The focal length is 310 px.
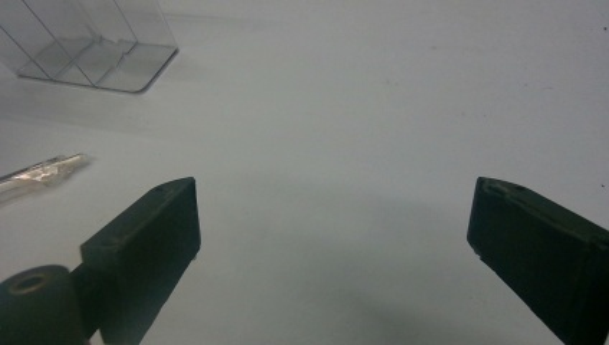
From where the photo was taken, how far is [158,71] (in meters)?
0.242

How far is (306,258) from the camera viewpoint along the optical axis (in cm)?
14.6

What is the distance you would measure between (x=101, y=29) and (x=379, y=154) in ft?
0.816

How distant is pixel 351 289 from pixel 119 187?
5.54 inches

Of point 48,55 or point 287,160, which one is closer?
point 287,160

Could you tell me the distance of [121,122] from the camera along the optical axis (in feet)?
0.695

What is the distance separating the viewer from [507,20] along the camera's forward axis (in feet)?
0.781

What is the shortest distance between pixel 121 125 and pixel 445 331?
0.221 metres

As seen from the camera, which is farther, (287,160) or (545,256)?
(287,160)

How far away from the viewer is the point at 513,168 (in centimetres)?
16.3

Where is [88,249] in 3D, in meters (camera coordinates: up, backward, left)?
(-0.015, -0.059, 0.041)

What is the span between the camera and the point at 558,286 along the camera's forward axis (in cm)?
6.5

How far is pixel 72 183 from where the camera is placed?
0.606 ft

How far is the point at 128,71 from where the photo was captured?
0.245 metres

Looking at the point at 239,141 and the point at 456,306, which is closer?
the point at 456,306

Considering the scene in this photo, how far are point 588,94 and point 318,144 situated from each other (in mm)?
167

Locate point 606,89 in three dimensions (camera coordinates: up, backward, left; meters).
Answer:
(0.050, -0.189, -0.184)

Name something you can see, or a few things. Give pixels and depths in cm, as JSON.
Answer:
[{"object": "white mat", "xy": [359, 92], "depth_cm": 20.7}]
